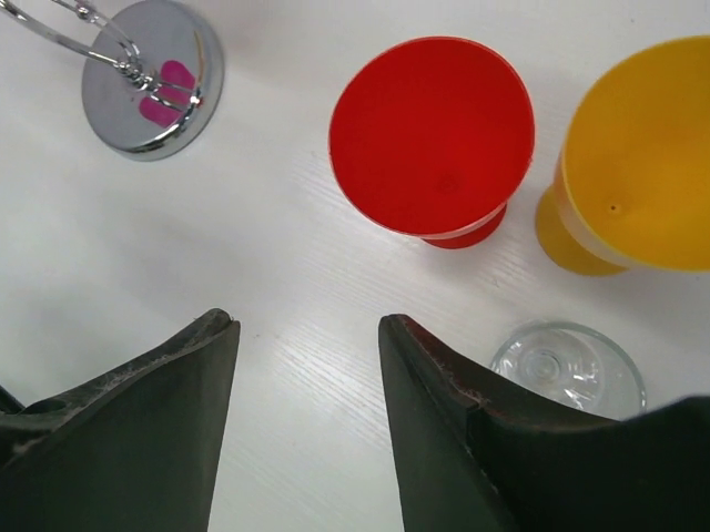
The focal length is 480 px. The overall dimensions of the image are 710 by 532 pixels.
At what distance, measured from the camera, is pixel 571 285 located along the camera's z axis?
336mm

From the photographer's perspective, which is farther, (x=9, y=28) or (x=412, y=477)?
(x=9, y=28)

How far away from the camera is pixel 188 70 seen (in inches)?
16.01

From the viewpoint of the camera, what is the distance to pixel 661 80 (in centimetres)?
19.7

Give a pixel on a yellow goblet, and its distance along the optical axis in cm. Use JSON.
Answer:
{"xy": [670, 155], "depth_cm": 23.8}

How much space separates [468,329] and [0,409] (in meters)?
0.46

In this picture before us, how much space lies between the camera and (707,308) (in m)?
0.32

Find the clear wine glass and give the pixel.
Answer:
(568, 367)

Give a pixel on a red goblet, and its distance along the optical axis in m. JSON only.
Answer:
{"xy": [433, 133], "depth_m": 0.252}

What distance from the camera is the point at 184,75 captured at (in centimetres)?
40.7

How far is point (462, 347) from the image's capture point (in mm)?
352

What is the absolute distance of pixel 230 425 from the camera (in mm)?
396

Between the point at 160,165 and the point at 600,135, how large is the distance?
14.08 inches

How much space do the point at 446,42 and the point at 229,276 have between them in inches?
10.67

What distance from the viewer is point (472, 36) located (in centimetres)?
36.1

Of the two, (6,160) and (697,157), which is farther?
(6,160)

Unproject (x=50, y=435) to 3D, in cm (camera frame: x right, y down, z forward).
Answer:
(-3.3, 1.8, 4.9)

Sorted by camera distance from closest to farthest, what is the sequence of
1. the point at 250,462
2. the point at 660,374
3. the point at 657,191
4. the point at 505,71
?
the point at 505,71 → the point at 657,191 → the point at 660,374 → the point at 250,462

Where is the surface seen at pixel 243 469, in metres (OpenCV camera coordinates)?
(-0.093, 0.169, 0.390)
